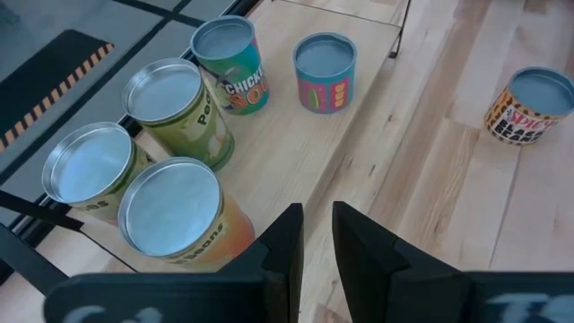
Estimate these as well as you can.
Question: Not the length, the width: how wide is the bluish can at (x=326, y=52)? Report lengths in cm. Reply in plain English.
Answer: I'd estimate 5.8 centimeters.

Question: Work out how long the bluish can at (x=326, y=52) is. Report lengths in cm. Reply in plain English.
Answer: It measures roughly 8.5 centimeters.

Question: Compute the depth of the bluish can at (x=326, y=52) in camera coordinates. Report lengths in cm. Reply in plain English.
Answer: Approximately 30.2 centimeters.

